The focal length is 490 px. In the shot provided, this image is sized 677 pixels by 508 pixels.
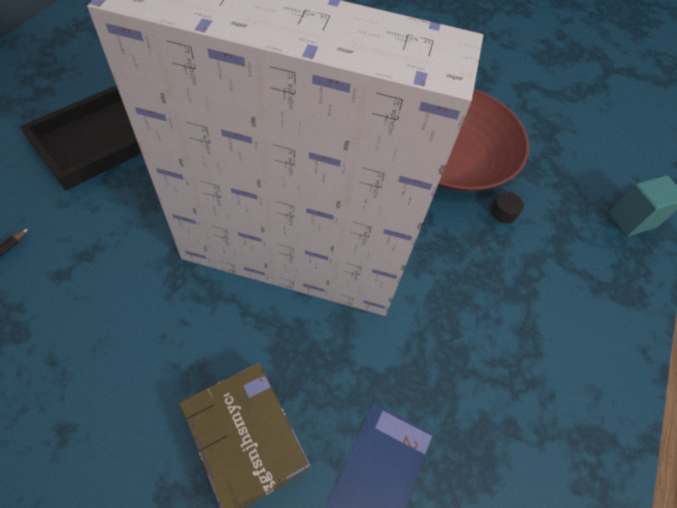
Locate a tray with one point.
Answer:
(84, 137)

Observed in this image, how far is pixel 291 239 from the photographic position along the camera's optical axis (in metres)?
0.385

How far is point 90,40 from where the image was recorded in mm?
619

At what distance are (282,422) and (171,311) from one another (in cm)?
14.9

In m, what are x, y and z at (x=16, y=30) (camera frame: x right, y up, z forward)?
(-0.406, 0.282, 0.617)

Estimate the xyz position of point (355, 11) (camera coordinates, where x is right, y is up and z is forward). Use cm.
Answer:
(0.9, 13.2, 26.6)

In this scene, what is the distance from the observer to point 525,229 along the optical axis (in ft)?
1.704

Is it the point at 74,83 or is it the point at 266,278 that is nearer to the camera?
the point at 266,278

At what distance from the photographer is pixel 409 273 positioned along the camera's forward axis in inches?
18.90

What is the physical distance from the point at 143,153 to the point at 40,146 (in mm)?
233

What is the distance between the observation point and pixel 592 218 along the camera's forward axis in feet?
1.755

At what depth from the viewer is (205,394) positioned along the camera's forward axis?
1.231 feet

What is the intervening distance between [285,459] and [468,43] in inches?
11.73

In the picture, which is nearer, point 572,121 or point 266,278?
point 266,278

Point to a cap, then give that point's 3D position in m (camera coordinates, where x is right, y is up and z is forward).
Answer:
(507, 207), at (0.176, 0.048, 0.510)

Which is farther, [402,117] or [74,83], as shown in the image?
[74,83]

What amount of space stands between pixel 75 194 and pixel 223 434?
0.975ft

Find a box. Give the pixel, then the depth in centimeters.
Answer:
(244, 438), 36.1 centimeters

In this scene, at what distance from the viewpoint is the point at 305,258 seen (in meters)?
0.405

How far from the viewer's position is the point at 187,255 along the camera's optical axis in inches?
17.97

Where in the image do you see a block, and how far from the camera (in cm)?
[646,206], 49.3 cm
